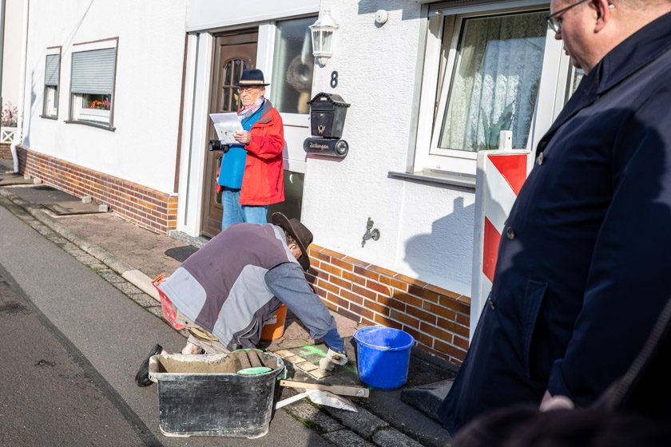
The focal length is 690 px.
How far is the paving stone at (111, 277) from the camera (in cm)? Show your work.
Edge pixels: (97, 271), (125, 282)
Physical size ≈ 30.1 cm
Apparent size = √((125 − 97)² + (282 − 271)²) = 30 px
Distance from the camera = focal length × physical size ÷ apparent size = 690 × 30.1 ÷ 30 = 692.3 cm
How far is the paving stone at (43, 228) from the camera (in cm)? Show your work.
Edge pixels: (30, 221), (51, 235)
Physical size ≈ 33.2 cm
Apparent size = √((51 − 30)² + (235 − 221)²) = 25 px
Distance from the camera = focal length × physical size ÷ apparent size = 690 × 33.2 ÷ 25 = 916.3 cm
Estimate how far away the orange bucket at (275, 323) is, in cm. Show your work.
Edge pixels: (286, 307), (261, 339)
Physical size ≈ 31.2 cm
Apparent size = √((286 − 261)² + (339 − 307)²) = 41 px
Distance from the camera = focal length × physical size ÷ apparent size = 690 × 31.2 ÷ 41 = 525.1 cm
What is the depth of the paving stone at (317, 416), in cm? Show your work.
Edge pixels: (285, 407), (344, 427)
Physical size ≈ 35.8 cm
Apparent size = √((344 − 285)² + (427 − 407)²) = 62 px
Distance from the camera = focal length × physical size ÷ apparent size = 690 × 35.8 ÷ 62 = 398.4 cm
